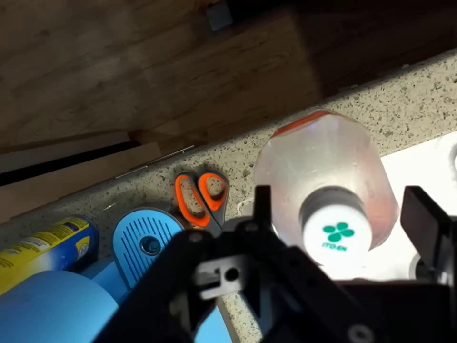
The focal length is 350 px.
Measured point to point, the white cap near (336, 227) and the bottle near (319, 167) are 4.5 cm apart.
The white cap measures 2.7 cm across.
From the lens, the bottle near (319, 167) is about 18.0 cm away.
